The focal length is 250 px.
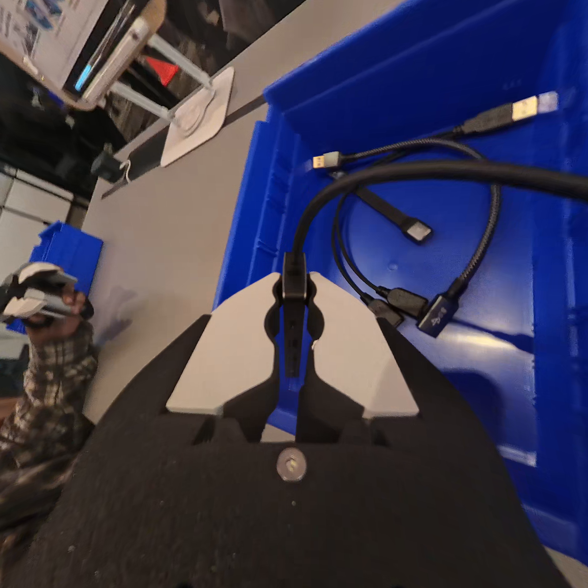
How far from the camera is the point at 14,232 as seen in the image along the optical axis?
3803 millimetres

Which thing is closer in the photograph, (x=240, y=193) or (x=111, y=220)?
(x=240, y=193)

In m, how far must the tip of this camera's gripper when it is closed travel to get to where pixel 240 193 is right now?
0.11

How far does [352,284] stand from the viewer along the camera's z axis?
236 mm

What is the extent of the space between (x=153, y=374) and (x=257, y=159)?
20.8 centimetres

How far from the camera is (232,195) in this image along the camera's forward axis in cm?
39.7

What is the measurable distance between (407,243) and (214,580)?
235 millimetres

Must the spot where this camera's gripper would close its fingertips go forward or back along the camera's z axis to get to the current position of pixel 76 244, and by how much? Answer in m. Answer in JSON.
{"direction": "forward", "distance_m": 0.499}

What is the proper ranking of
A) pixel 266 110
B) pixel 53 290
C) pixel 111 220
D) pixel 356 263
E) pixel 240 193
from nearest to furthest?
pixel 240 193 → pixel 356 263 → pixel 266 110 → pixel 53 290 → pixel 111 220

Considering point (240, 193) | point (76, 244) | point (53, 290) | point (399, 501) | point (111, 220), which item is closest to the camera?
point (399, 501)

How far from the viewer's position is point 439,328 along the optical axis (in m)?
0.18

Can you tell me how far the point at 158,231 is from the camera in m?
0.52

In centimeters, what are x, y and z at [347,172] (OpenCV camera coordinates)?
(5.9, -13.3, 27.0)

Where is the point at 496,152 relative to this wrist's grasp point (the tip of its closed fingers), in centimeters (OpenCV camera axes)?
(16.3, -10.5, 5.5)

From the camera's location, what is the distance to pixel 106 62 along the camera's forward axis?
407 mm

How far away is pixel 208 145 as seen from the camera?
48.5 cm

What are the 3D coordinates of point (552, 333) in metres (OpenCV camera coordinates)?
(0.144, 0.022, 0.137)

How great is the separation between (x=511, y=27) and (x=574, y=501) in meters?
0.27

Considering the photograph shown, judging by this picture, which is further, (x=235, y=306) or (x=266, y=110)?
(x=266, y=110)

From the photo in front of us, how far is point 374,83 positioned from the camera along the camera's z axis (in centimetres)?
20.3

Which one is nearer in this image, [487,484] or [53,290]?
[487,484]

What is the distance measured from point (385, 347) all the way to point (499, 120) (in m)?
0.23

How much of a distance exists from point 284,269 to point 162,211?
1.719ft

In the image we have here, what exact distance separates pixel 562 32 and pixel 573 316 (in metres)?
0.17

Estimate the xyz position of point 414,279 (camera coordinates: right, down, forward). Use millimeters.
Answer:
(103, -12, 212)

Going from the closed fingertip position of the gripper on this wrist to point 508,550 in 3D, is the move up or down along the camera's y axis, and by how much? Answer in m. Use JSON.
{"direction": "down", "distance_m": 0.051}

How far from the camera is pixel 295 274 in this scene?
0.12 meters
